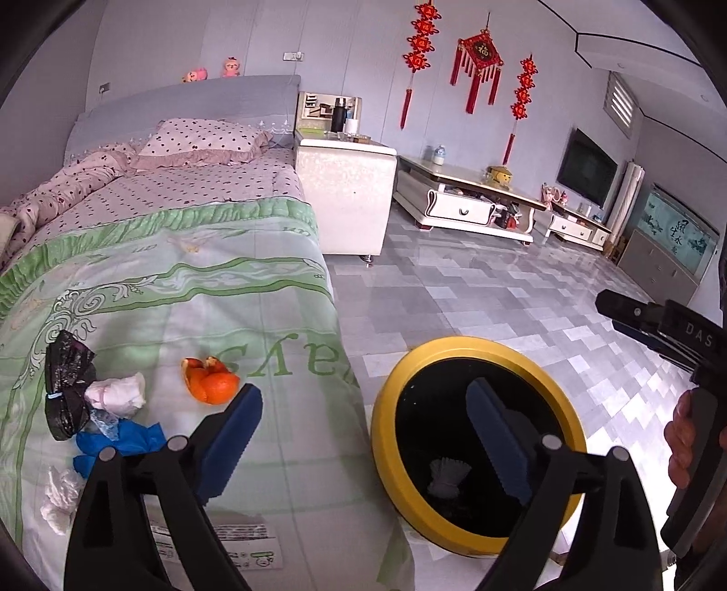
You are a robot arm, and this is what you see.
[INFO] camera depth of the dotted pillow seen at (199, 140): 114.7 cm
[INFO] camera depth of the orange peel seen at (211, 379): 23.0 cm
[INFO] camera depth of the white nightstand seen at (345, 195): 119.5 cm
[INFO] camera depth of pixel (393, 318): 115.1 cm
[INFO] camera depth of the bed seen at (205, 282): 39.2 cm
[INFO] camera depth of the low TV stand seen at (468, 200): 190.4 cm
